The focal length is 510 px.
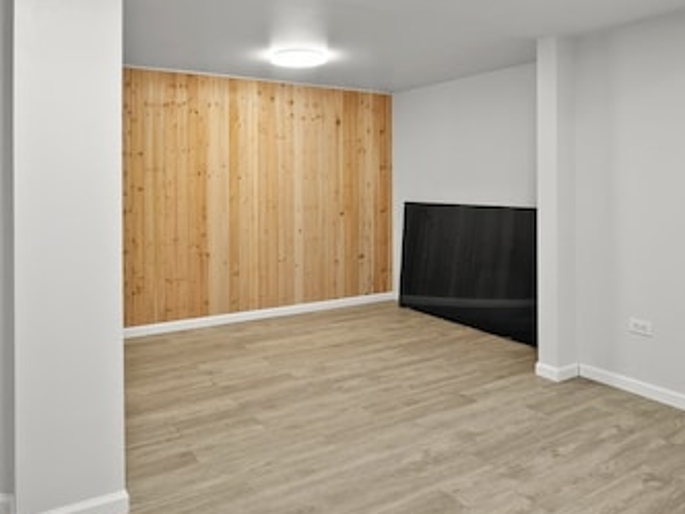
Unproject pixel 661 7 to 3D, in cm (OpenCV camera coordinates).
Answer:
(171, -137, 276)

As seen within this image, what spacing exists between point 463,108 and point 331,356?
2.64m

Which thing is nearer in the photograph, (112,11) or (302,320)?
(112,11)

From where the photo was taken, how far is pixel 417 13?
287 cm

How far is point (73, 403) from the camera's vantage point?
1.85m

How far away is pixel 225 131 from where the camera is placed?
4495 millimetres

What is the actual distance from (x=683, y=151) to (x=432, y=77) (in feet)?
7.72

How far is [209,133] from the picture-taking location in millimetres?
4415

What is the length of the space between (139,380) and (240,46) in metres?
2.40

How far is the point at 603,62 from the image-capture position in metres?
3.22

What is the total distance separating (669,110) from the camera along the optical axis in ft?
9.79

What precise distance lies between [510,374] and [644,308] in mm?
895

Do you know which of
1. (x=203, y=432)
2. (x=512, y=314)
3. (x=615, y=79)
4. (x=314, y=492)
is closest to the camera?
(x=314, y=492)

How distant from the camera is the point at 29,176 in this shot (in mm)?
1665

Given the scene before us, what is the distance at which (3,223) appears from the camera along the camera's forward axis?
5.88ft

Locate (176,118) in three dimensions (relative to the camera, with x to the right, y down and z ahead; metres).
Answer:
(-1.48, -1.23, 4.23)

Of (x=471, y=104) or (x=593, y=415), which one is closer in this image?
(x=593, y=415)

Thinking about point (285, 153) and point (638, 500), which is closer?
point (638, 500)

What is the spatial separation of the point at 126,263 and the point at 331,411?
2284 millimetres

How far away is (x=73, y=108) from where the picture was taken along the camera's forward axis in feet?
5.58

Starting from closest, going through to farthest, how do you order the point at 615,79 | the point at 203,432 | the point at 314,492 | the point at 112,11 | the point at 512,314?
the point at 112,11 → the point at 314,492 → the point at 203,432 → the point at 615,79 → the point at 512,314

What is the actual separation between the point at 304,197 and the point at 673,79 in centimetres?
309

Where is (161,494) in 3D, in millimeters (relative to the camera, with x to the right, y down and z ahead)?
(-744, 938, 2135)
